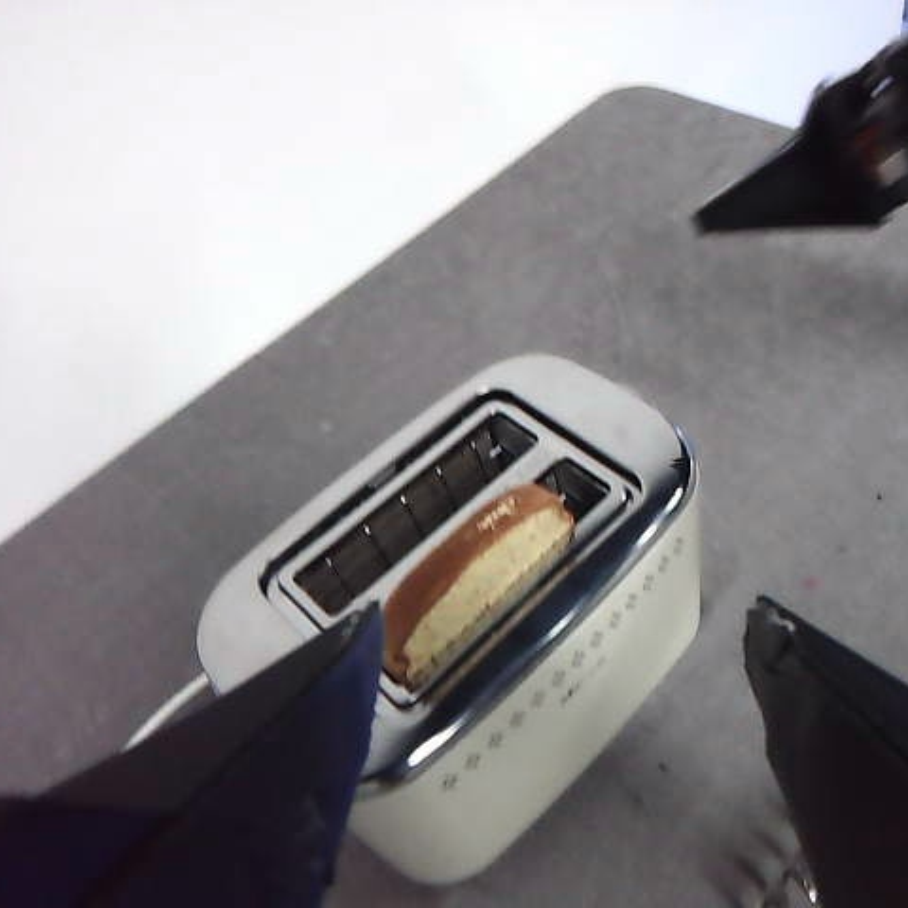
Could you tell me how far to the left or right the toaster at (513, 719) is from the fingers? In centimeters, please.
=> Should be 2.5 centimeters left.
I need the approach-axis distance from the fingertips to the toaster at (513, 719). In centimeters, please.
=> 21.5 centimeters in the pointing direction.
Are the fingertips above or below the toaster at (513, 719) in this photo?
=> In the photo, the fingertips are above the toaster at (513, 719).
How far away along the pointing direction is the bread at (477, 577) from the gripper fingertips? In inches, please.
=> About 8.5 inches along the axis.
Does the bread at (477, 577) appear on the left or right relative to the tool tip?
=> Left!
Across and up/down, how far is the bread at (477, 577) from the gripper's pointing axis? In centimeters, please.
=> It's 3.9 centimeters left and 10.9 centimeters down in the gripper's frame.
